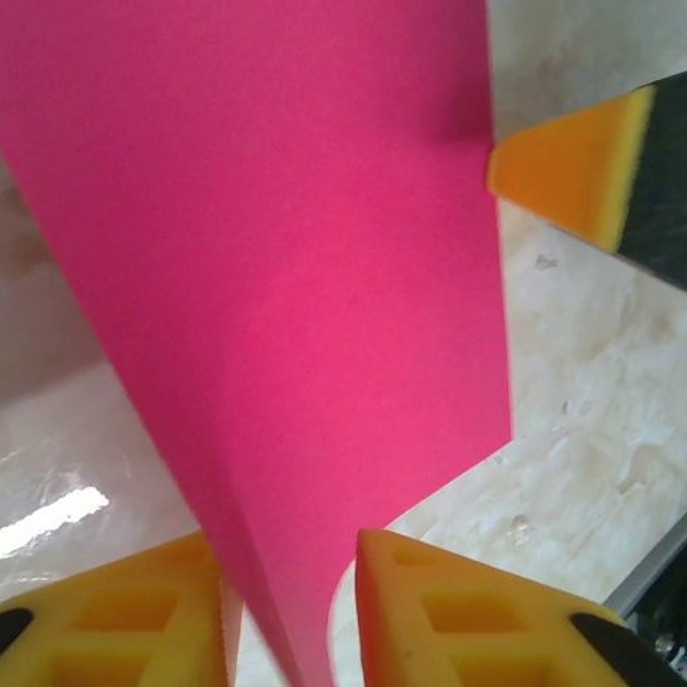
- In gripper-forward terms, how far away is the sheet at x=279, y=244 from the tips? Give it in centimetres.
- 7.1 centimeters
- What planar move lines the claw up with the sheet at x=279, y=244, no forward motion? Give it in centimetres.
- left: 0.6 centimeters, up: 3.3 centimeters
